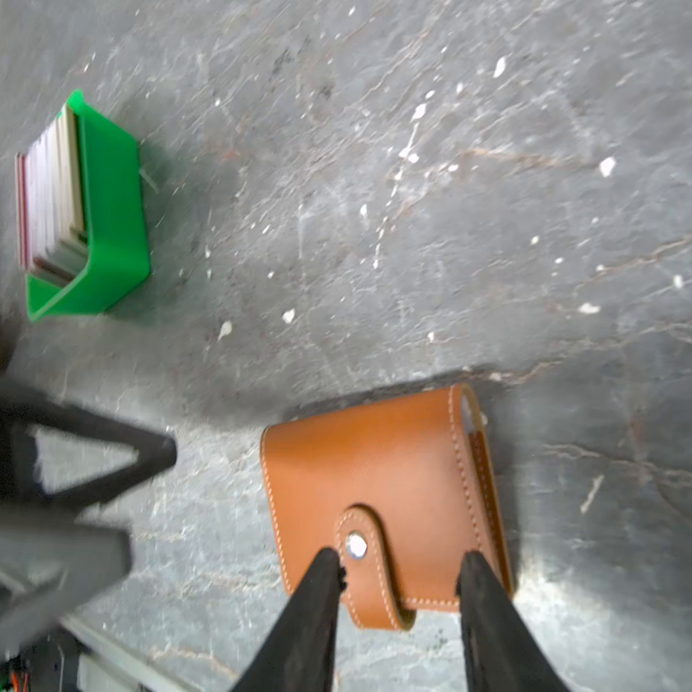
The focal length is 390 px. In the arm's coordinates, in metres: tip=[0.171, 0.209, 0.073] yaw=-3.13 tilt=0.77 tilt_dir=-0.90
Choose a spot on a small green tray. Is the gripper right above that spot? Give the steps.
Small green tray: pixel (116, 209)
Spot straight below the gripper: (463, 518)
Offset right in the picture: about -0.242 m
Offset up in the picture: about 0.158 m
Picture right, in the arm's axes = (cos(yaw), sin(yaw)) = (cos(-3.13), sin(-3.13)) = (-1.000, -0.012)
Picture up, in the arm's axes = (-sin(yaw), cos(yaw)) = (0.012, -1.000)
Move = offset right * picture right + offset up * picture up = -0.242 * (-1.000, -0.012) + 0.158 * (0.012, -1.000) = (0.244, -0.155) m
Target = tip + move = (0.171, 0.209) + (0.244, -0.155) = (0.415, 0.054) m
Distance to move = sqrt(0.244^2 + (-0.155)^2) = 0.289 m
Lined up (within 0.02 m)? 0.289 >= 0.02, so no
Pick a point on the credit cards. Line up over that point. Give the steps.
Credit cards: pixel (50, 198)
Spot straight below the gripper: (463, 518)
Offset right in the picture: about -0.264 m
Offset up in the picture: about 0.159 m
Picture right, in the arm's axes = (cos(yaw), sin(yaw)) = (cos(-3.13), sin(-3.13)) = (-1.000, -0.012)
Picture up, in the arm's axes = (-sin(yaw), cos(yaw)) = (0.012, -1.000)
Move = offset right * picture right + offset up * picture up = -0.264 * (-1.000, -0.012) + 0.159 * (0.012, -1.000) = (0.266, -0.156) m
Target = tip + move = (0.171, 0.209) + (0.266, -0.156) = (0.437, 0.053) m
Distance to move = sqrt(0.266^2 + (-0.156)^2) = 0.308 m
Lined up before moving (within 0.02 m)? 0.308 >= 0.02, so no
